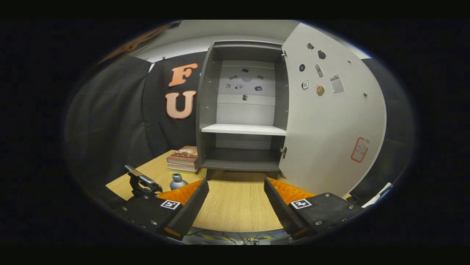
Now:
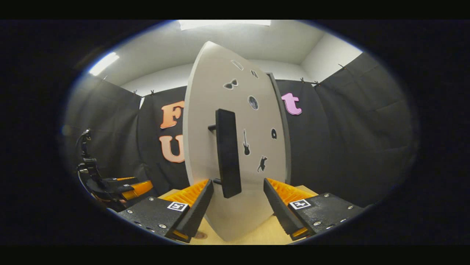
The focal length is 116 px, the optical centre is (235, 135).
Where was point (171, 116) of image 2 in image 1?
[181, 75]
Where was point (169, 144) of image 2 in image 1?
[175, 101]
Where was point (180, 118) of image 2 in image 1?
[190, 76]
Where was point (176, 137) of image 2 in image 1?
[183, 93]
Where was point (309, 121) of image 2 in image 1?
hidden
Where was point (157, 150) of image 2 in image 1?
[161, 108]
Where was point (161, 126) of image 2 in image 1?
[169, 84]
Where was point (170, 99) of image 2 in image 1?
[181, 62]
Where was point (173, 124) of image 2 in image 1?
[182, 82]
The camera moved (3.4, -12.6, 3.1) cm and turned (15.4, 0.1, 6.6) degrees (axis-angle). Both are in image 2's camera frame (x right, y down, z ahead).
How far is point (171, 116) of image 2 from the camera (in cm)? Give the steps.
Match in image 1: (181, 75)
Lens distortion: too large to triangulate
Depth ≈ 104.3 cm
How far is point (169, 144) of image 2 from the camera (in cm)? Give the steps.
Match in image 1: (175, 101)
Lens distortion: too large to triangulate
Depth ≈ 100.8 cm
